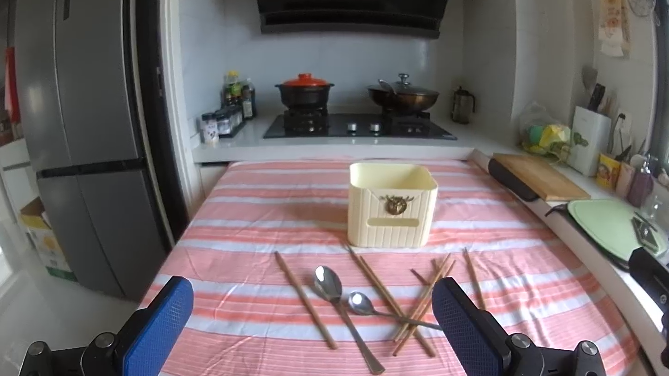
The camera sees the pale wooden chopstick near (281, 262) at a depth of 20 inches.
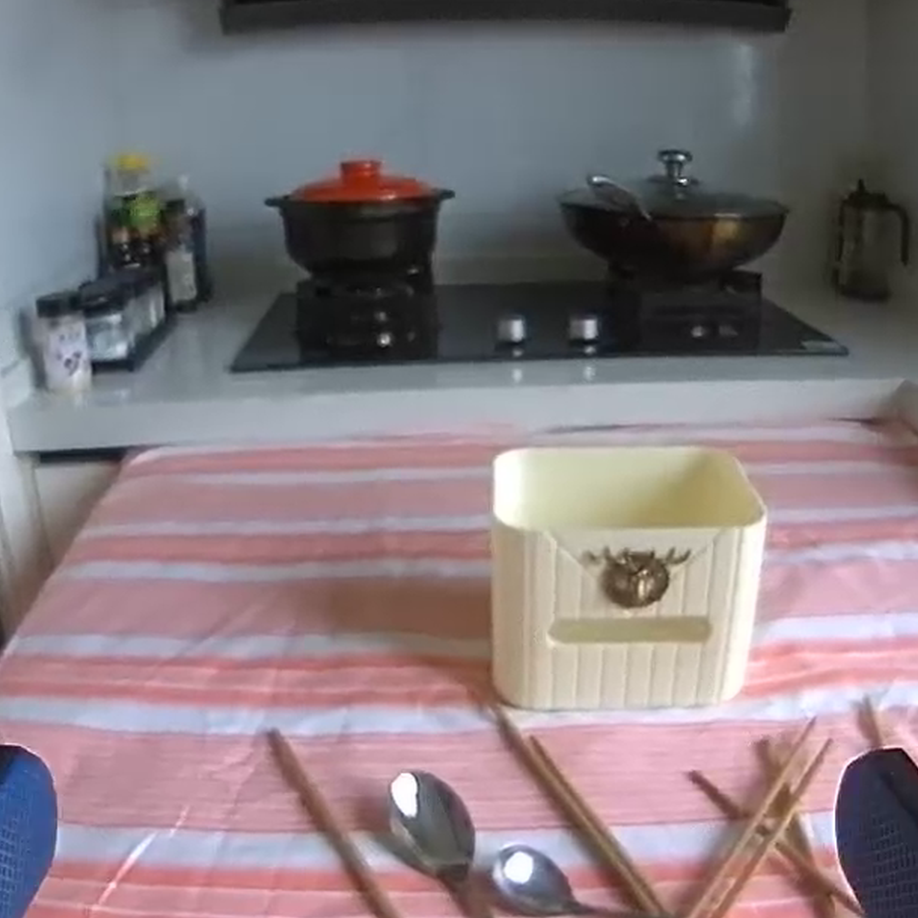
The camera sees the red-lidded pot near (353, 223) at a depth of 45 inches.
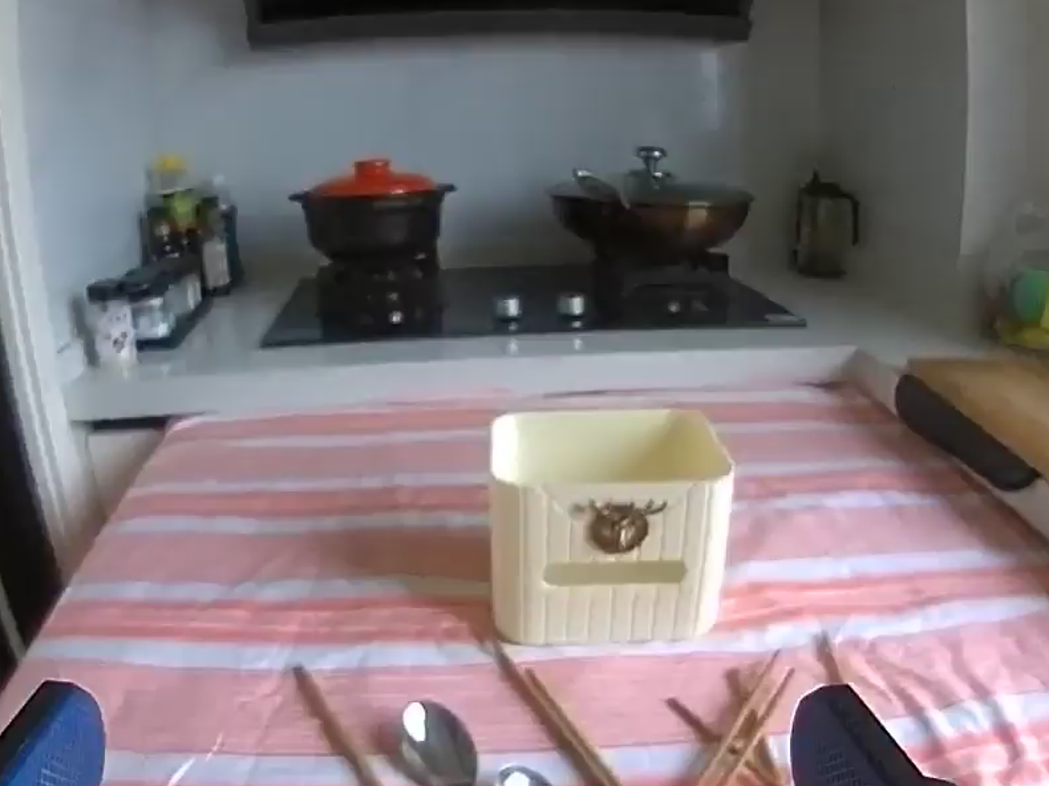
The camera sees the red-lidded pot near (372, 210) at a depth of 45 inches.
